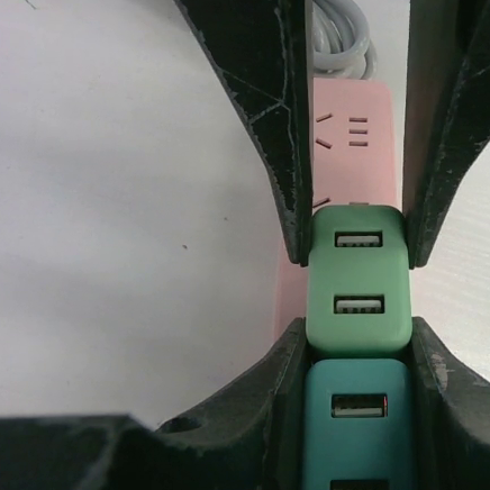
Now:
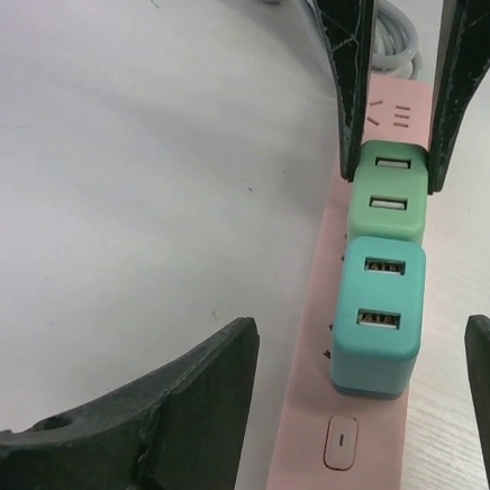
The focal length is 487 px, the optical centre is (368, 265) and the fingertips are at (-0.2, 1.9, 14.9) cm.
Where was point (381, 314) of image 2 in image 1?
[361, 484]
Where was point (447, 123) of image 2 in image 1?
[436, 196]
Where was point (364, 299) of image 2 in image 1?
[337, 465]
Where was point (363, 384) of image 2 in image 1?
out of view
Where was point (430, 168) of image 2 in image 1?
[411, 242]
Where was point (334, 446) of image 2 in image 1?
out of view
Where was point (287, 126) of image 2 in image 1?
[222, 153]
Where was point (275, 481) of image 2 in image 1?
out of view
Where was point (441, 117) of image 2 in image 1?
[427, 189]
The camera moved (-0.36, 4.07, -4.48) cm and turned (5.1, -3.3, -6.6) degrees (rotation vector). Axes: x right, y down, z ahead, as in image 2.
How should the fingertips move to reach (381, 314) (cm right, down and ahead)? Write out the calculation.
In image 1: (361, 484)
Lens distortion: small
With the camera's turn undone = (361, 484) rotated by (-5.1, 3.3, 6.6) degrees = (360, 537)
Shift in y = 537 - 314 = 223 px
Pixels from centre = 537 - 265 = 272 px
Depth = (focal length * move down - pixels from centre * move ahead) / shift = (487 * 4.07 - 272 * (-4.48)) / 223 = (1982.09 - (-1218.56)) / 223 = 3200.65 / 223 = 14.4 cm
Right of the camera = (x - centre x) * depth / focal length = (381 - 368) * 14.4 / 487 = 0.4 cm
Down from the camera = (y - centre y) * depth / focal length = (314 - 265) * 14.4 / 487 = 1.4 cm
From the fingertips = (right, down, depth) - fingertips = (0.4, 1.4, 14.4) - (-0.2, 1.9, 14.9) = (0.6, -0.5, -0.5) cm
Is that point where the fingertips would close? yes
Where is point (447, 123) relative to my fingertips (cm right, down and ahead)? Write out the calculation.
In image 1: (436, 196)
Lens distortion: small
With the camera's turn undone = (436, 196) rotated by (-5.1, 3.3, 6.6) degrees = (469, 249)
Shift in y = 249 - 123 = 126 px
Pixels from centre = 249 - 265 = -16 px
Depth = (focal length * move down - pixels from centre * move ahead) / shift = (487 * 4.07 - (-16) * (-4.48)) / 126 = (1982.09 - 71.68) / 126 = 1910.41 / 126 = 15.2 cm
Right of the camera = (x - centre x) * depth / focal length = (447 - 368) * 15.2 / 487 = 2.5 cm
Down from the camera = (y - centre y) * depth / focal length = (123 - 265) * 15.2 / 487 = -4.4 cm
From the fingertips = (right, down, depth) - fingertips = (2.5, -4.4, 15.2) - (-0.2, 1.9, 14.9) = (2.7, -6.3, 0.3) cm
Is that point where the fingertips would close? no
